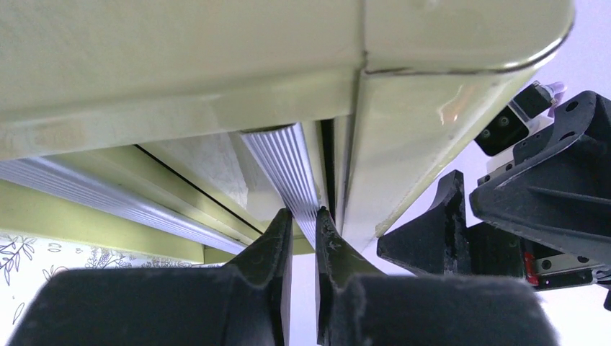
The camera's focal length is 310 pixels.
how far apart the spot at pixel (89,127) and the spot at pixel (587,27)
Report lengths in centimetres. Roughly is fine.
60 cm.
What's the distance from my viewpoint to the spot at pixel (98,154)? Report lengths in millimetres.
98 mm.
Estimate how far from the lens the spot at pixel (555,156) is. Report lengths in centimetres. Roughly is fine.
16 cm.
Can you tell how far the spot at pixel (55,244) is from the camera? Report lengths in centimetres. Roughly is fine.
16 cm.
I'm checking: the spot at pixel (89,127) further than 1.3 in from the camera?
Yes.
